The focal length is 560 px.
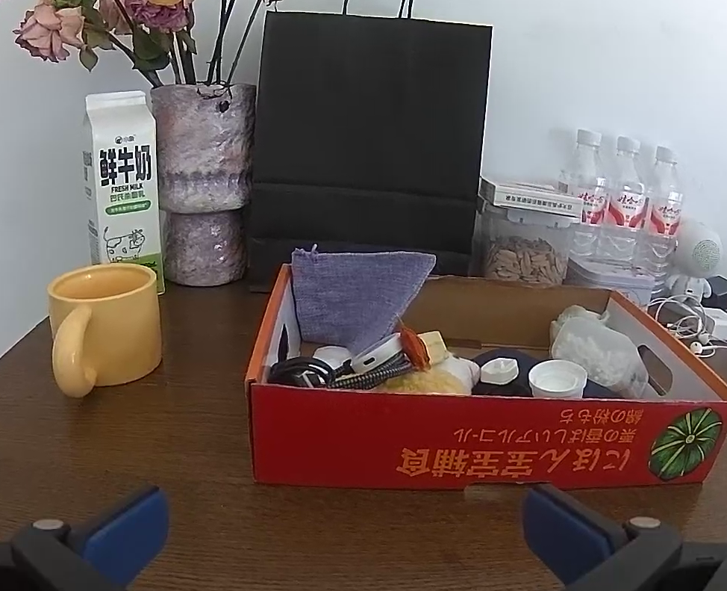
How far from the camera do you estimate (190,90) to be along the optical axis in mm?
562

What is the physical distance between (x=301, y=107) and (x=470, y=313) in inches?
11.40

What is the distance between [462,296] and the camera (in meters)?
0.524

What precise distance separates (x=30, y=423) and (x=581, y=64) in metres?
0.749

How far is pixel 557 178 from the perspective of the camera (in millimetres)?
722

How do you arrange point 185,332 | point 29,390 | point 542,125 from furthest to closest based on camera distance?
point 542,125
point 185,332
point 29,390

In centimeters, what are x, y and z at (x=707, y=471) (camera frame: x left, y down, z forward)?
(-25.4, 12.1, 33.7)

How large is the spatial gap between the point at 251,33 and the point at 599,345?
54.9 centimetres

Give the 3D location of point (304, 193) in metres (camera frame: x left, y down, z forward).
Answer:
(0.066, -0.115, 0.622)

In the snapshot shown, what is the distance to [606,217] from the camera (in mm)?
691

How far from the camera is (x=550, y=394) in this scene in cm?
35.4

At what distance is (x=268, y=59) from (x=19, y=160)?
0.420 meters

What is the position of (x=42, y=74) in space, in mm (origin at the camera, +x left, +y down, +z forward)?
(451, -329, 658)

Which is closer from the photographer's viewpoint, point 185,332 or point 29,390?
point 29,390

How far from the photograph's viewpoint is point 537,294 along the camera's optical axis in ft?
1.719

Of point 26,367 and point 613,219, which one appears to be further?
point 613,219

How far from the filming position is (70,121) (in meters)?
0.682

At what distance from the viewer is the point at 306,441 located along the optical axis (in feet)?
1.013

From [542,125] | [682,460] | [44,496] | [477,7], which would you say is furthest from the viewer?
[542,125]

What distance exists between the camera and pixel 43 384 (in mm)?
411

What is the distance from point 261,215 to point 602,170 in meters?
0.450

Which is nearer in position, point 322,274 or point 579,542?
point 579,542

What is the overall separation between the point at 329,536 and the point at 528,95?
614mm
